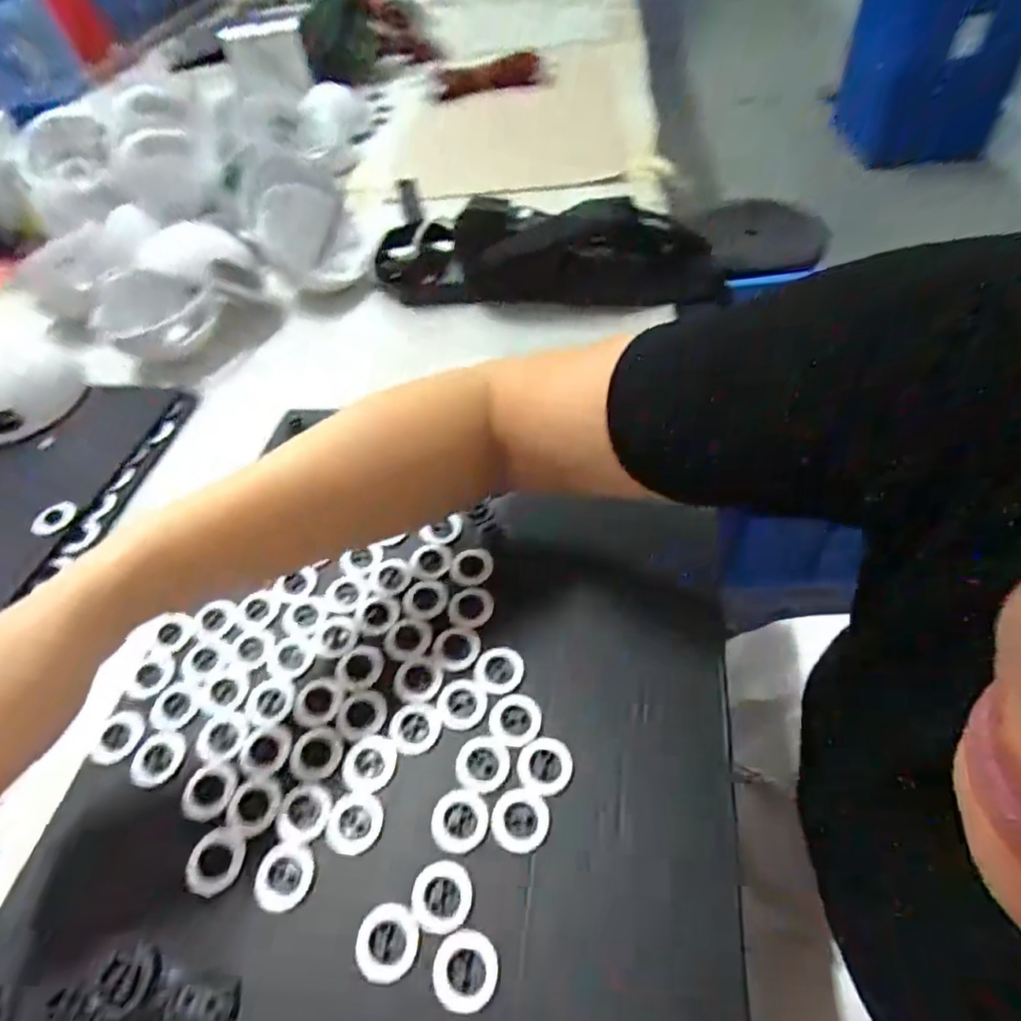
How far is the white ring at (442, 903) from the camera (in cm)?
29.1
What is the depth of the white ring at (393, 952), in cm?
28.2
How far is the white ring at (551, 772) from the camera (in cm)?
32.4
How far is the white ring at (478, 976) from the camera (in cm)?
27.4
